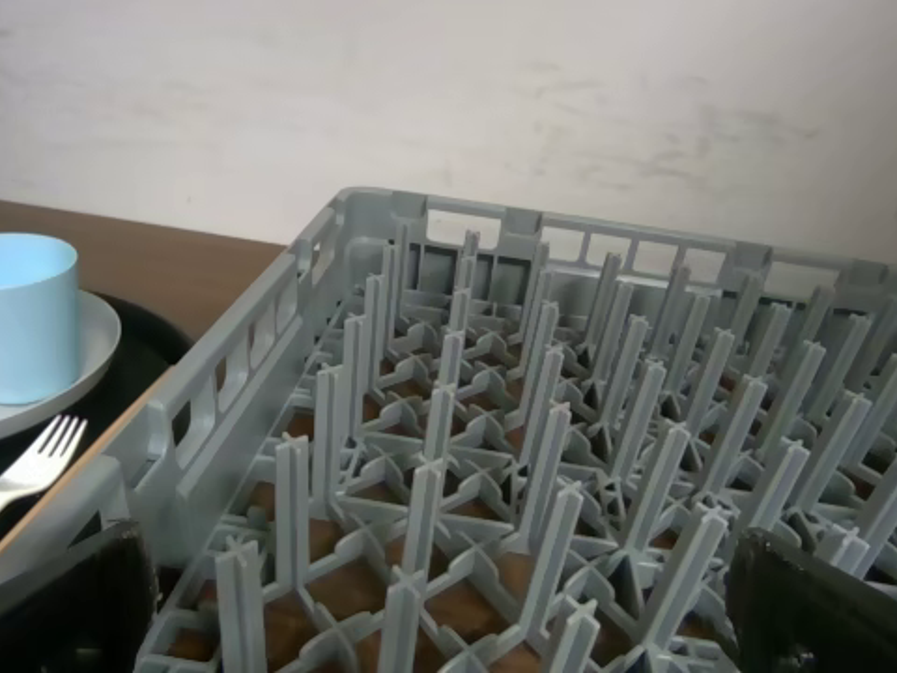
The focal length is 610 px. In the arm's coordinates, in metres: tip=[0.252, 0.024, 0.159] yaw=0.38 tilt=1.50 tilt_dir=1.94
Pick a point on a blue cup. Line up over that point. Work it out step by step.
Blue cup: at (2, 316)
Going straight down, the gripper lands: below the picture
Offset right in the picture: about -0.227 m
Offset up in the picture: about 0.219 m
Picture right, in the arm's axes = (cos(yaw), sin(yaw)) = (cos(0.38), sin(0.38)) = (0.929, 0.371)
Picture up, in the arm's axes = (-sin(yaw), cos(yaw)) = (-0.371, 0.929)
Move = offset right * picture right + offset up * picture up = -0.227 * (0.929, 0.371) + 0.219 * (-0.371, 0.929) = (-0.292, 0.119) m
Goal = tip + move = (0.252, 0.024) + (-0.292, 0.119) = (-0.040, 0.143) m
Length of the move = sqrt((-0.292)^2 + 0.119^2) = 0.315 m
Lined up to begin with (within 0.02 m)? 0.315 >= 0.02, so no
